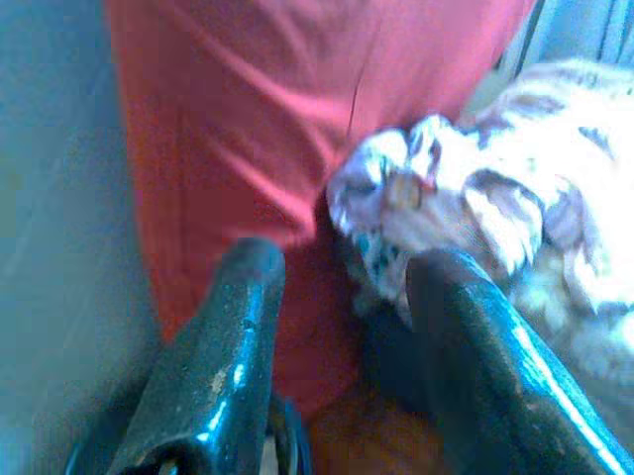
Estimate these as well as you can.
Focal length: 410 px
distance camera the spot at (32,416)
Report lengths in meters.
About 0.516 m.
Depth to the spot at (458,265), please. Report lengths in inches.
The camera is 3.3 in from the spot at (458,265).
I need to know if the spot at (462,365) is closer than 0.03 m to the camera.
no
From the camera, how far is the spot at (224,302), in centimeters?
Maybe 7.0 cm.
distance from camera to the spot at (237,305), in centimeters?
It's 6.8 cm away.
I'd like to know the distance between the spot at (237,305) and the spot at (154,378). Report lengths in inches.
They're about 0.7 in apart.
